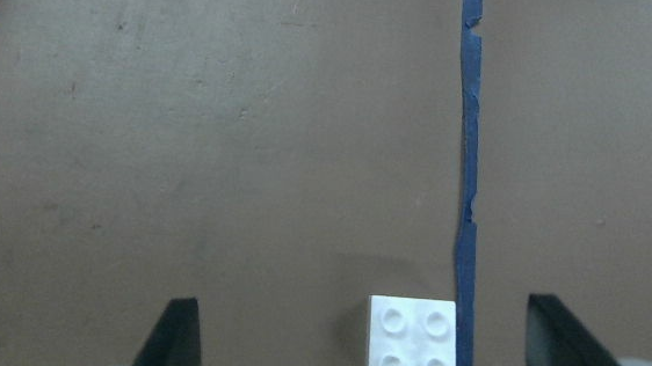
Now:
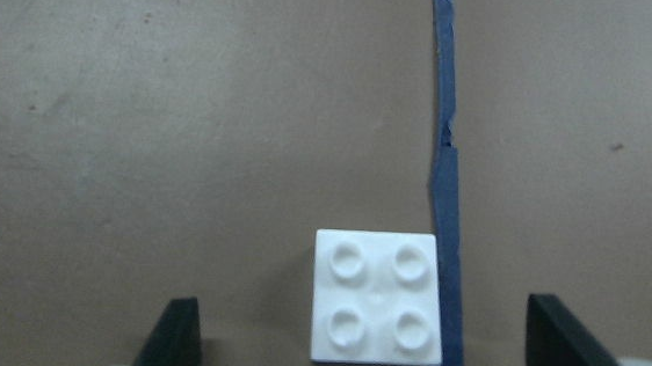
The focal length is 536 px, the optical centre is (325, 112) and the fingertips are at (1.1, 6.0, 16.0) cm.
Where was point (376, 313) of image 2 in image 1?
[412, 358]
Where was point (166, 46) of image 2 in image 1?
[256, 137]
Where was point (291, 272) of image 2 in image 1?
[352, 317]
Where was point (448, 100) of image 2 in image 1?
[471, 183]
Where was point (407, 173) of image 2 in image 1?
[438, 243]
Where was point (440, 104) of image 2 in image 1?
[465, 187]
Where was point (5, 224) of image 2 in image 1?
[152, 277]
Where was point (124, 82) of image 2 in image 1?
[227, 167]
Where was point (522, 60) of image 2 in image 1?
[532, 149]
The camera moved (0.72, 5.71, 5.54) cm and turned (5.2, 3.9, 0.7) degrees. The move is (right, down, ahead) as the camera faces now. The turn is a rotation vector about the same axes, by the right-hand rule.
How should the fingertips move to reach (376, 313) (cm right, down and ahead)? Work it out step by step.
Same point in image 1: (412, 358)
Lens distortion: small
Without the rotation = (412, 358) rotated by (-5.2, -3.9, -0.7) degrees = (382, 416)
Shift in y = 416 - 313 = 103 px
Pixels from centre = 416 - 112 = 304 px
Depth = (focal length * move down - pixels from centre * move ahead) / shift = (536 * 5.71 - 304 * 5.54) / 103 = (3060.56 - 1684.16) / 103 = 1376.4 / 103 = 13.4 cm
Right of the camera = (x - centre x) * depth / focal length = (376 - 325) * 13.4 / 536 = 1.3 cm
Down from the camera = (y - centre y) * depth / focal length = (313 - 112) * 13.4 / 536 = 5.0 cm
Offset = (right, down, depth) - fingertips = (1.3, 5.0, 13.4) - (1.1, 6.0, 16.0) = (0.2, -1.0, -2.6) cm
Is that point where the fingertips would close? maybe
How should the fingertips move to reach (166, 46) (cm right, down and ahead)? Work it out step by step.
Same point in image 1: (256, 137)
Lens distortion: small
Without the rotation = (256, 137) rotated by (-5.2, -3.9, -0.7) degrees = (218, 188)
Shift in y = 188 - 46 = 142 px
Pixels from centre = 188 - 112 = 76 px
Depth = (focal length * move down - pixels from centre * move ahead) / shift = (536 * 5.71 - 76 * 5.54) / 142 = (3060.56 - 421.04) / 142 = 2639.52 / 142 = 18.6 cm
Right of the camera = (x - centre x) * depth / focal length = (166 - 325) * 18.6 / 536 = -5.5 cm
Down from the camera = (y - centre y) * depth / focal length = (46 - 112) * 18.6 / 536 = -2.3 cm
Offset = (right, down, depth) - fingertips = (-5.5, -2.3, 18.6) - (1.1, 6.0, 16.0) = (-6.6, -8.3, 2.6) cm
Is that point where the fingertips would close? no
